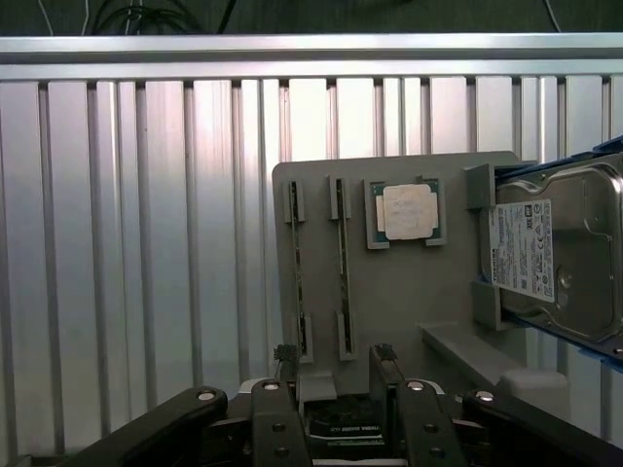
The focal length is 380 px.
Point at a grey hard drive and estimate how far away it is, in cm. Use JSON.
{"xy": [580, 197], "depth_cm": 20.0}
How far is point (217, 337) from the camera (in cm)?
32.4
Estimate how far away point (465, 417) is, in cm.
10.0
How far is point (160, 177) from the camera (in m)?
0.32
